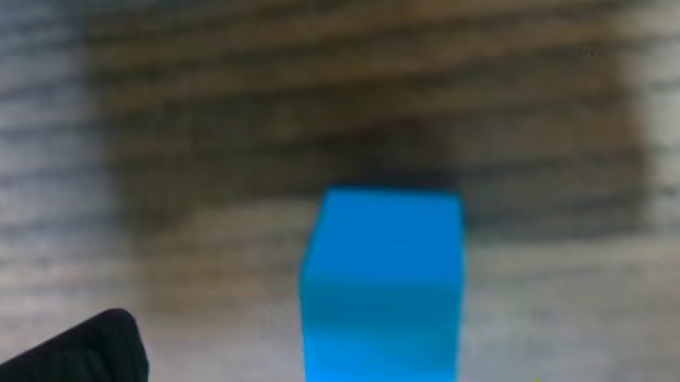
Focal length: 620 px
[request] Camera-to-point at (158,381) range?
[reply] ~147 millimetres
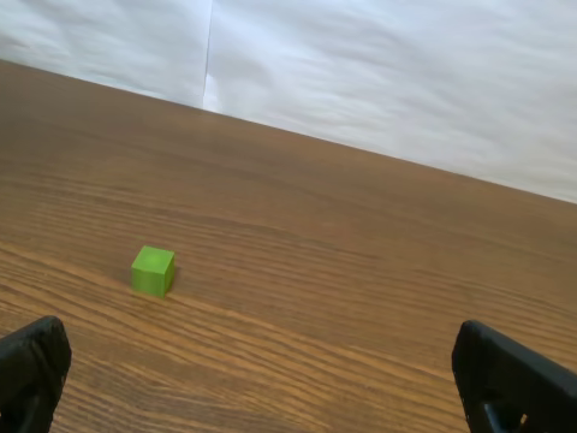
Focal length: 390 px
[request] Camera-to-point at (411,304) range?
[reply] ~361 millimetres
